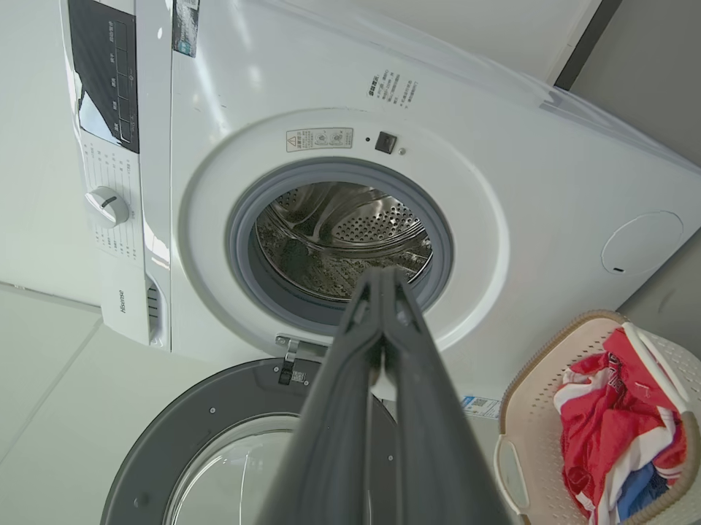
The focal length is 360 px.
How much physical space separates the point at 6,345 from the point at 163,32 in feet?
4.853

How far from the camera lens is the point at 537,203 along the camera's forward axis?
448 millimetres

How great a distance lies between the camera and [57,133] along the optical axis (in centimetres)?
105.5

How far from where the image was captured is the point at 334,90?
0.384 m

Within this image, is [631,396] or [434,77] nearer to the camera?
[434,77]

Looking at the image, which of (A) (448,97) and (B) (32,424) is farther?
(B) (32,424)

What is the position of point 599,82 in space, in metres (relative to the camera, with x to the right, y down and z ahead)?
(0.576, -0.420, 0.778)

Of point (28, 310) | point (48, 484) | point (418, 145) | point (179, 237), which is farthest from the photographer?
point (28, 310)

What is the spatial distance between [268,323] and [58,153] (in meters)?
0.938

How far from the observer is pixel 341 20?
0.380m

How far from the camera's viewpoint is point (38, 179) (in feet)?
3.804

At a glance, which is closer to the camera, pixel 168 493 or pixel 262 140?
pixel 262 140

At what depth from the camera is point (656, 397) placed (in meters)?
0.403

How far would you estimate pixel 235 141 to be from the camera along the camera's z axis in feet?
1.446

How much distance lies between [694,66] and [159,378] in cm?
168.8

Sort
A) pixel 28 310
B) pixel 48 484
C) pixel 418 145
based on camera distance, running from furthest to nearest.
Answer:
pixel 28 310, pixel 48 484, pixel 418 145

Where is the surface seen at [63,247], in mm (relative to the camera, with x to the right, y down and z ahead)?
(-1014, -54, 1323)

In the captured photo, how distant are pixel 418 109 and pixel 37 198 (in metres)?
1.354

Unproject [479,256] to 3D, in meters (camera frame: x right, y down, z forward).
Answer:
(0.192, -0.010, 0.528)

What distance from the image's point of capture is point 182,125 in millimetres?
426

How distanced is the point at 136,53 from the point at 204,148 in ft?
0.366

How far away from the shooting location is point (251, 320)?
658mm

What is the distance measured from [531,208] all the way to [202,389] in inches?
22.44
